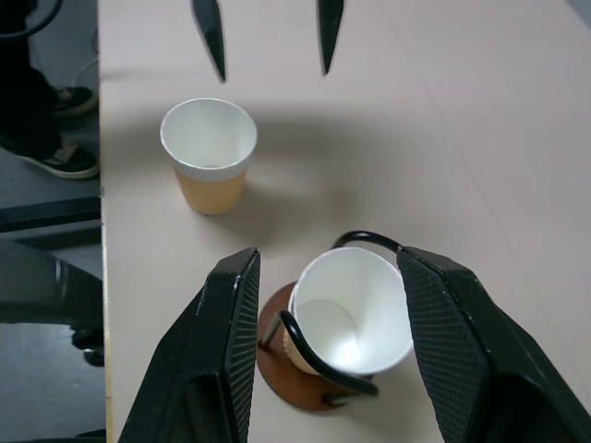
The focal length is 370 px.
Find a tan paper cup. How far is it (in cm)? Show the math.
Location: (208, 134)
Edges: (194, 98), (236, 201)
Size in pixels = sqrt((236 - 194)^2 + (201 - 98)^2) = 111 px
Physical size ≈ 9.6 cm
Distance from the camera = focal length * physical size / size in pixels = 370 * 9.6 / 111 = 32.0 cm
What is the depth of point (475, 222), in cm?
39.2
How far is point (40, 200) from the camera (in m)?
1.081
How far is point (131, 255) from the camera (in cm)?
31.9
